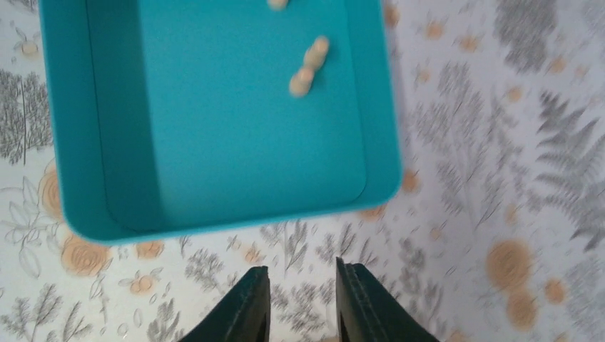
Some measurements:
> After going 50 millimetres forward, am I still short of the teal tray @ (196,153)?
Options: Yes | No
Yes
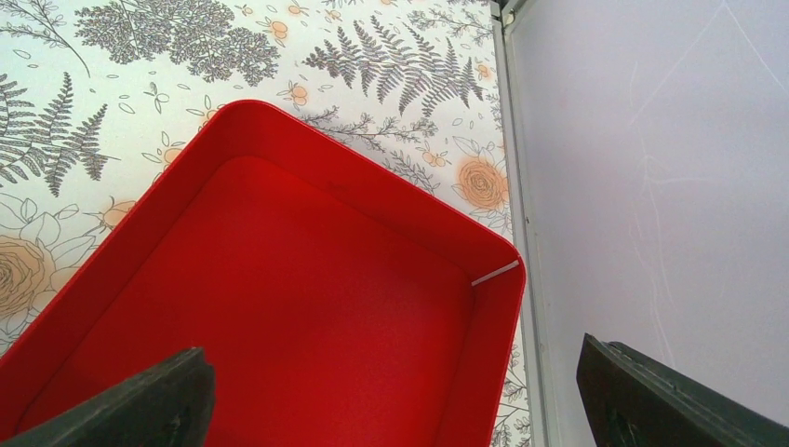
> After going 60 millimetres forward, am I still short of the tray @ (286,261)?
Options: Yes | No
Yes
